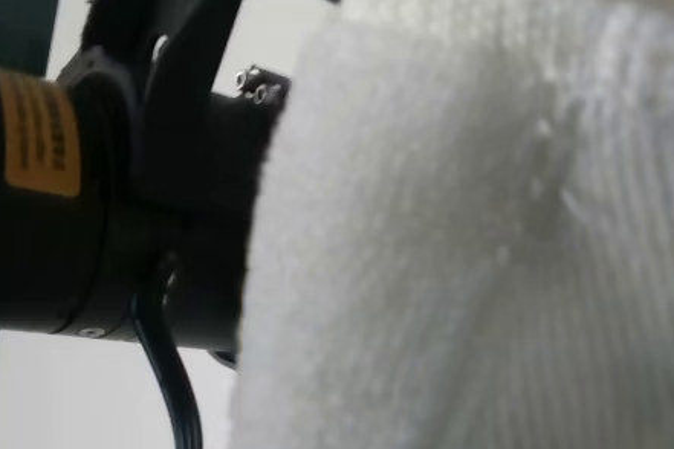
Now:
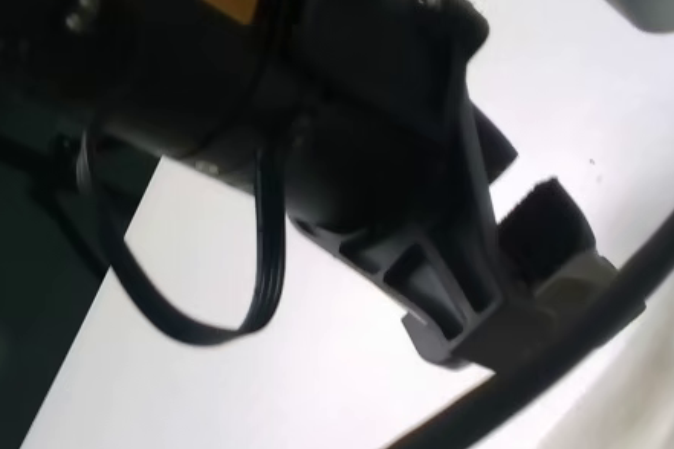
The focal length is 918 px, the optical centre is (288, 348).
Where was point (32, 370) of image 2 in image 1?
out of view
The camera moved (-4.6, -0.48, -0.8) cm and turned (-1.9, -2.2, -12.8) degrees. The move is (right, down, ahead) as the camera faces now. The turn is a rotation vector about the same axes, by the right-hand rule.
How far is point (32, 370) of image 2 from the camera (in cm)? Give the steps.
Same point in image 1: out of view, so can't triangulate
Depth: about 215.0 cm
